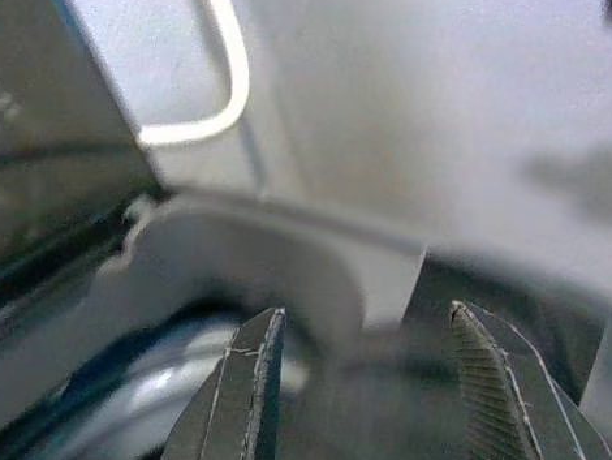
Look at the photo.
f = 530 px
Behind the surface at x=287, y=232, at a greater camera distance, sits the surface at x=551, y=206, by 22.4 centimetres.
The distance from the camera to the surface at x=65, y=230 is 41.3 centimetres.
The distance between the lens and the surface at x=284, y=218 is 39.5 centimetres.
Seen from the camera, the surface at x=357, y=327 lies at a depth of 34.0 centimetres.
Straight-line distance, the surface at x=287, y=232 to the surface at x=65, y=230: 17.7 centimetres.
In this image, the surface at x=473, y=177 is behind the surface at x=288, y=224 by roughly 28.1 centimetres.
distance from the surface at x=473, y=177 to the surface at x=551, y=206 is roughly 10.1 centimetres
The surface at x=357, y=327 and the surface at x=284, y=218 sit about 10.3 centimetres from each other.
